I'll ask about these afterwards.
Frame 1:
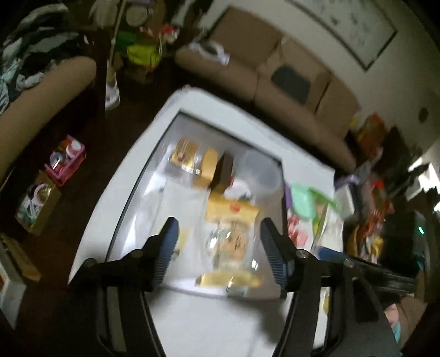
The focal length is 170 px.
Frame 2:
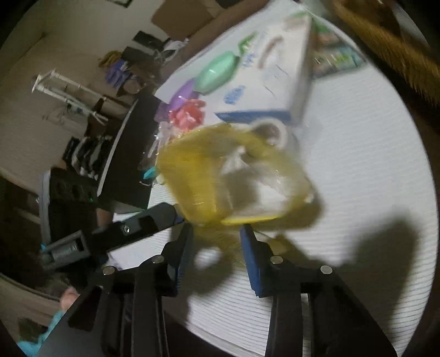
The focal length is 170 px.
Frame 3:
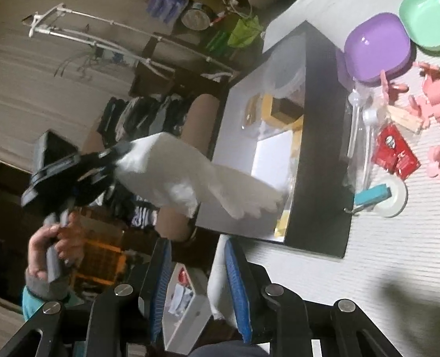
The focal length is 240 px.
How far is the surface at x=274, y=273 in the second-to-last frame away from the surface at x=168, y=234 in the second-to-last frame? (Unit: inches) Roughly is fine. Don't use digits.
Ten inches
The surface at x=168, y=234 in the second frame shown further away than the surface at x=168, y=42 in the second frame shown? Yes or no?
No
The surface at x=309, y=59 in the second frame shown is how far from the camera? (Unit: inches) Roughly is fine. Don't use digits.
Seven inches
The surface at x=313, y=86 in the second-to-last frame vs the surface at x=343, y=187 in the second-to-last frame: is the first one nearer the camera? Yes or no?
No
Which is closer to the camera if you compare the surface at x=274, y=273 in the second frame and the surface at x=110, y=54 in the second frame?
The surface at x=274, y=273 in the second frame
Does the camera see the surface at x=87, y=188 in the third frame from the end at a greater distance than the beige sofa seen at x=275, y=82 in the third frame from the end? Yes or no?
No
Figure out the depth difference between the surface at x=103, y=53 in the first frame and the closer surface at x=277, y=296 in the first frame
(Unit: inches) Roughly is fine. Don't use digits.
Ten inches
